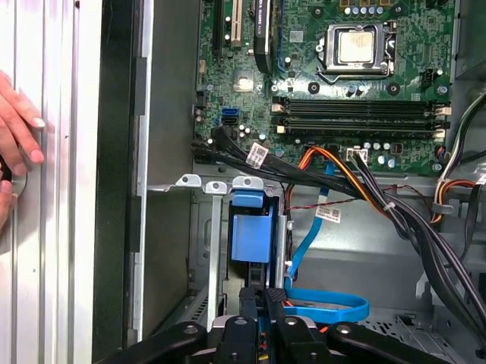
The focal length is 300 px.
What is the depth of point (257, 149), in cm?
23.6
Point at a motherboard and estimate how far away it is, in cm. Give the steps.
Pixel: (346, 77)
Endpoints: (198, 80), (450, 88)
Size in the image = sqrt((450 - 198)^2 + (88 - 80)^2) = 252 px
Physical size: about 24.6 cm
Depth = focal length * physical size / size in the image = 300 * 24.6 / 252 = 29.3 cm
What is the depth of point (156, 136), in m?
0.21
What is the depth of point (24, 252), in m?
0.38
